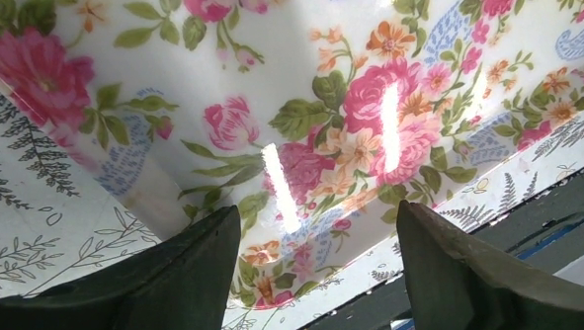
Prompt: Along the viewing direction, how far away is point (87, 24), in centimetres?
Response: The camera is 10.1 cm from point (87, 24).

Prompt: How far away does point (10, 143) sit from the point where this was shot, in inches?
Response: It's roughly 4.4 in from the lens.

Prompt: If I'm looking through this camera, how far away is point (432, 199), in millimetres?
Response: Approximately 180 mm.

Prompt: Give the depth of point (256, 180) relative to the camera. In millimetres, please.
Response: Maybe 149 mm.

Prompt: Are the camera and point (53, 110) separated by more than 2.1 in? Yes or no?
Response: yes

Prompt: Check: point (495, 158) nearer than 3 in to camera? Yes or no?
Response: no

